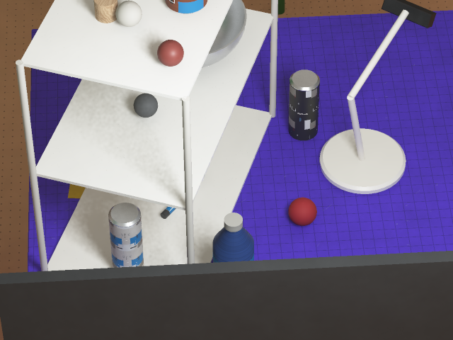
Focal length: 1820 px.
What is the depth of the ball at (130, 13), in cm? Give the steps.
Physical size: about 3.8 cm
Edge pixels: (116, 13), (141, 13)
Size in the image = 141 - 116 = 25 px
Depth = focal length * physical size / size in the image = 1820 * 3.8 / 25 = 276.6 cm
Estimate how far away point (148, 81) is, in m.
2.682
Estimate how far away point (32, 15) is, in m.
4.502
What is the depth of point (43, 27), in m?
2.763
